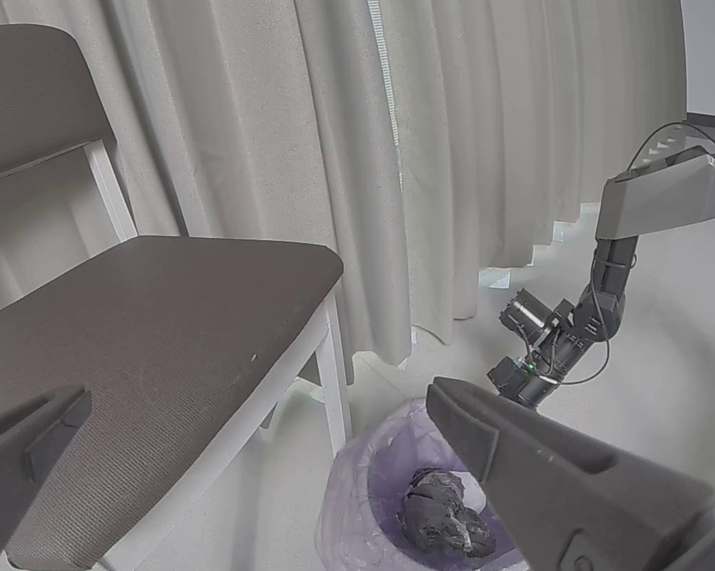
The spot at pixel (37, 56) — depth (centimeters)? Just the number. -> 30.1
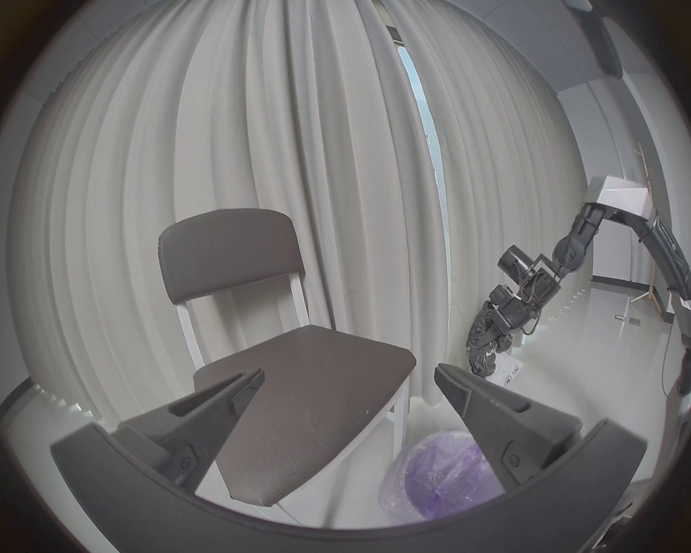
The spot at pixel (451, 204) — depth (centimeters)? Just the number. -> 57.0
